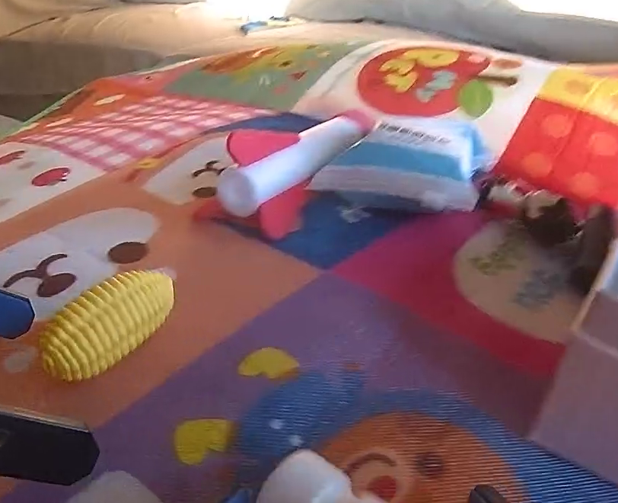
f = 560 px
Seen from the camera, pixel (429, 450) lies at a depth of 186 mm.
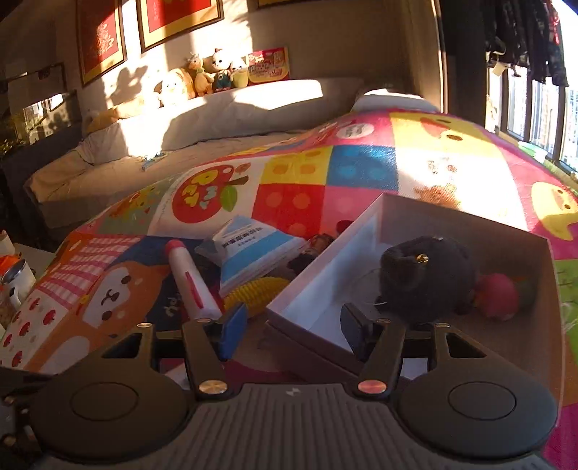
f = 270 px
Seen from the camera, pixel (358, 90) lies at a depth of 1089 mm.
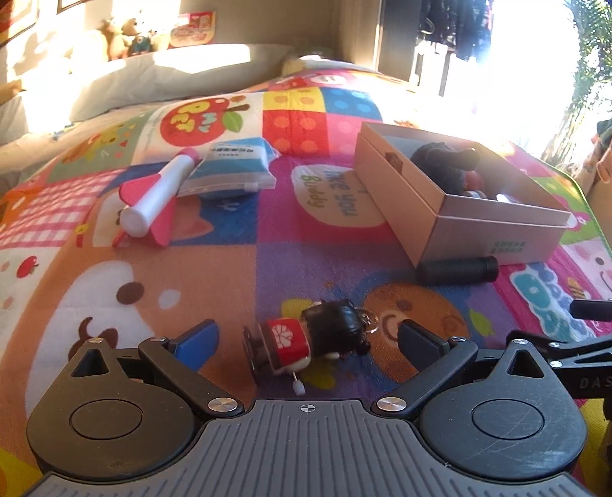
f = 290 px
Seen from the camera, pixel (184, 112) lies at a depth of 393 mm.
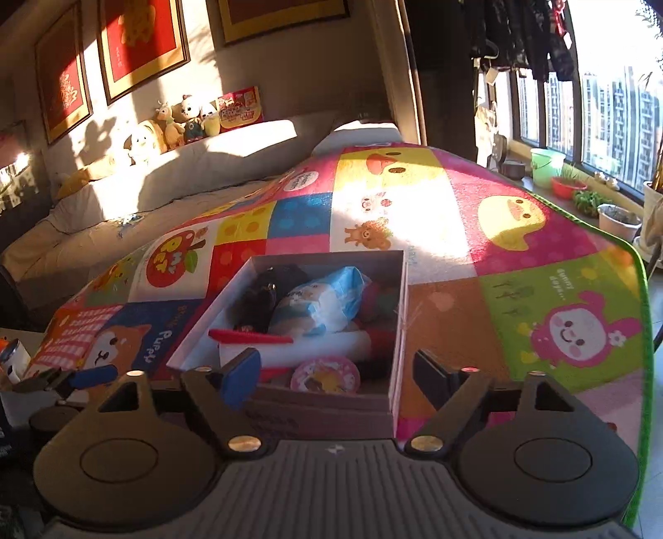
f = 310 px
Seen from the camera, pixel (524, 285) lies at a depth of 330 mm.
